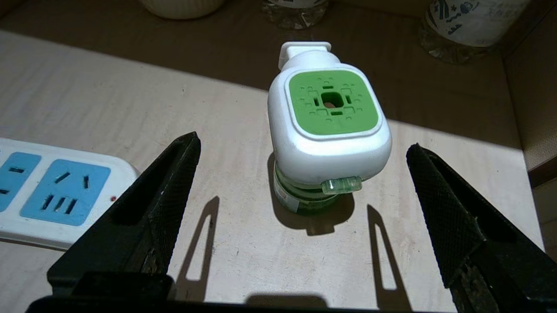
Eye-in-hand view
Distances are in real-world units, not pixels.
Q1. How far does pixel <156, 87> sit from pixel <541, 166>?
A1. ~29 centimeters

Q2. What is the depth value of the power strip at <57, 191>? If it isn't there, say 'n/a'.
A2. ~15 centimeters

Q3. Depth of pixel <329, 234> from the viewer?
A3. ~17 centimeters

